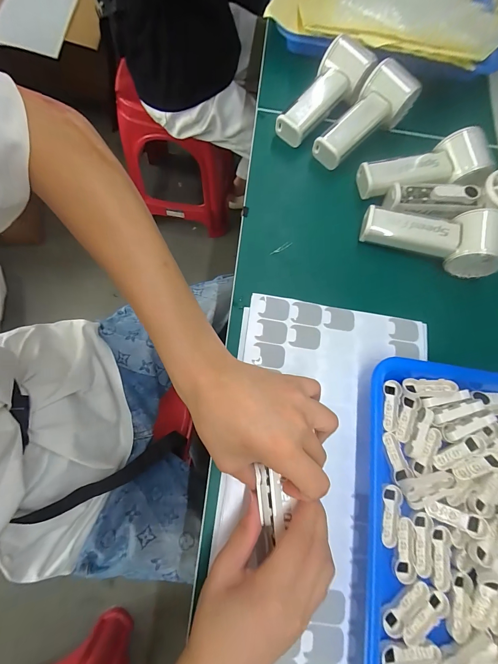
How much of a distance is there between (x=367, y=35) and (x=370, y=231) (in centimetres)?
27.3

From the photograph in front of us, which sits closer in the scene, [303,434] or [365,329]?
[303,434]

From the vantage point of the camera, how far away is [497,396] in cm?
30.4

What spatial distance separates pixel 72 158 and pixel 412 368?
34.2cm

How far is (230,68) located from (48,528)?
3.169 feet

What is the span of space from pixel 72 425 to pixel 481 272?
527 millimetres

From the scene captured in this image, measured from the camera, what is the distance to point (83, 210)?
8.26 inches

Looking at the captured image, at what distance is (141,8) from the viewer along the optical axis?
1.680 ft

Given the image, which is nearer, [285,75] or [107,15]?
[285,75]

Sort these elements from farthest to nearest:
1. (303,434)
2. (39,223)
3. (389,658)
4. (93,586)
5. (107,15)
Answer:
(39,223) → (93,586) → (107,15) → (389,658) → (303,434)

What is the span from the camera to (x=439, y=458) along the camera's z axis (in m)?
0.286

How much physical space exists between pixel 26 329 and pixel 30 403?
0.125m

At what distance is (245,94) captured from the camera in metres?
0.675

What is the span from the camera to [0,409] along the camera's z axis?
0.978 feet

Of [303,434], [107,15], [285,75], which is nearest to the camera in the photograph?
[303,434]

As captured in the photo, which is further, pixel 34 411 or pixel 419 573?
pixel 34 411

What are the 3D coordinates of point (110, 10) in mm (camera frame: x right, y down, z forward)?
(-267, -618, 567)

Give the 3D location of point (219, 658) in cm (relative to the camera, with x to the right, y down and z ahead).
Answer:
(-2.0, 21.8, 19.7)

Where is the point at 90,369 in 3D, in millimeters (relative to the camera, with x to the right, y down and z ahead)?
(-221, 52, 410)

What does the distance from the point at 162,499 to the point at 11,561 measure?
0.180m

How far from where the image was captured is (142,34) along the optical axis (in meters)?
0.581

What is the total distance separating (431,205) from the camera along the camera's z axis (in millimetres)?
343

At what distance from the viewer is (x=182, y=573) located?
0.403 metres
